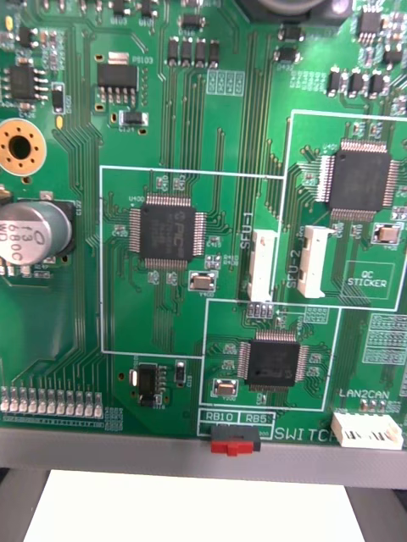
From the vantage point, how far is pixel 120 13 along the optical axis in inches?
2.10

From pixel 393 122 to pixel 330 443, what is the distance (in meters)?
0.066

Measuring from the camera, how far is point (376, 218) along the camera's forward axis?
0.061 meters

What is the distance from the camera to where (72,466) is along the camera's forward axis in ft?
0.247

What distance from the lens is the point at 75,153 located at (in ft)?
0.193

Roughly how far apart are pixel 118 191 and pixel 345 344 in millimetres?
53

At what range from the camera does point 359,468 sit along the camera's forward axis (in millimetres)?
74

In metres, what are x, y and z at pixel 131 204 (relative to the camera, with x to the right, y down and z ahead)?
(-0.012, -0.012, 0.061)

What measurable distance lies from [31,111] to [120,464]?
75 millimetres

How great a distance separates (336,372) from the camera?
6.8 centimetres

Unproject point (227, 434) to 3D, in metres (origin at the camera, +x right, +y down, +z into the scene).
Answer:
(0.006, 0.034, 0.069)

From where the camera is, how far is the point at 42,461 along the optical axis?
0.075m

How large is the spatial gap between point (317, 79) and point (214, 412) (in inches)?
2.62

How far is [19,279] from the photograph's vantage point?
6.4cm

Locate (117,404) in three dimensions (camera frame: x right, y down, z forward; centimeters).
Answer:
(-1.7, 2.8, 7.1)

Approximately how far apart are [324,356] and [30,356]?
0.060m

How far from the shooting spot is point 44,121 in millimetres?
57

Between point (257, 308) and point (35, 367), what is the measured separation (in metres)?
0.048
